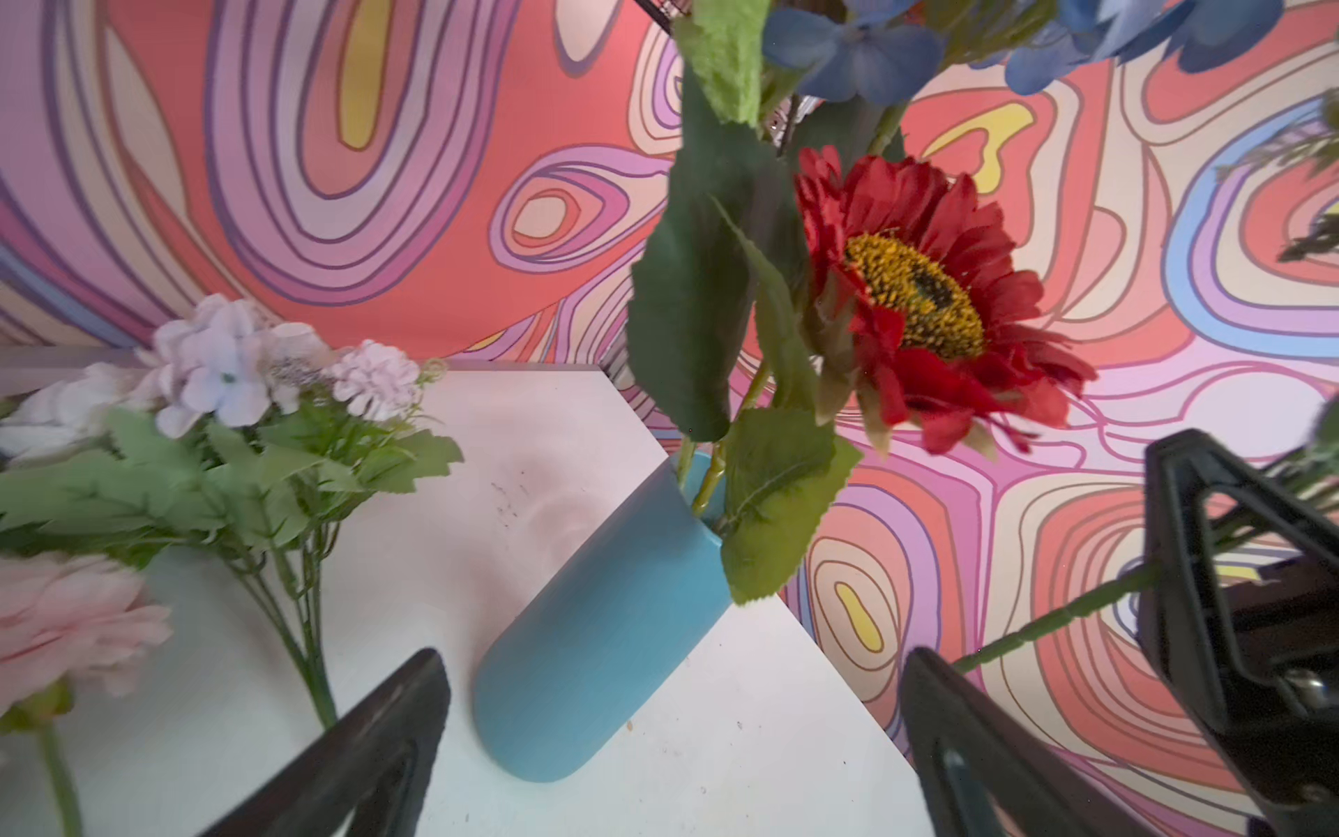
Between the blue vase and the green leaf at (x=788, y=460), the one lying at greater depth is the blue vase.
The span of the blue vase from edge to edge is 3.3 inches.
